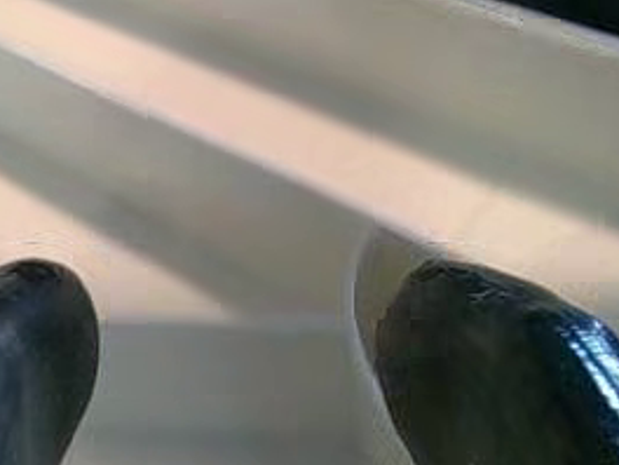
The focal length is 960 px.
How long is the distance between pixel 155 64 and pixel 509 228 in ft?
0.29

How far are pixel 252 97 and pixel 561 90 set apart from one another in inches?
2.47

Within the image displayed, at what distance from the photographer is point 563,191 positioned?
0.557 feet

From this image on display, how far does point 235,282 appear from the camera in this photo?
0.543 ft

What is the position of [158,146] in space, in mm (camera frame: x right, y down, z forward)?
(-27, -15, 163)

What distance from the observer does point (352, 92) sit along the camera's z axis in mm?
190

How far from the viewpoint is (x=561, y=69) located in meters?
0.16

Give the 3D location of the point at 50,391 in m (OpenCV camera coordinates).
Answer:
(-0.024, 0.015, 0.084)

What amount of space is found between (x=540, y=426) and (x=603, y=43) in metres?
0.10

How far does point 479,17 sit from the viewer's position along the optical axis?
0.16 meters

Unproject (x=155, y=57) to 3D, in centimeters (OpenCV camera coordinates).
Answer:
(-3.5, -3.9, 20.9)

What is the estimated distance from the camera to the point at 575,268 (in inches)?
6.24

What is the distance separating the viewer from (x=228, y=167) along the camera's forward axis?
15.4 centimetres

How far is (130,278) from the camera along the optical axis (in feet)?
0.56

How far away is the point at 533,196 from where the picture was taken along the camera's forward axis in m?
0.17
